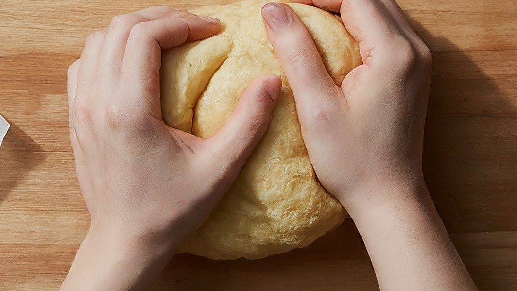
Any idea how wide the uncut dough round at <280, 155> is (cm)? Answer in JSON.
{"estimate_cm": 16.4}

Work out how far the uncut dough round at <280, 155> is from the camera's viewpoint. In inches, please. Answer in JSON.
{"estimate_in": 26.8}

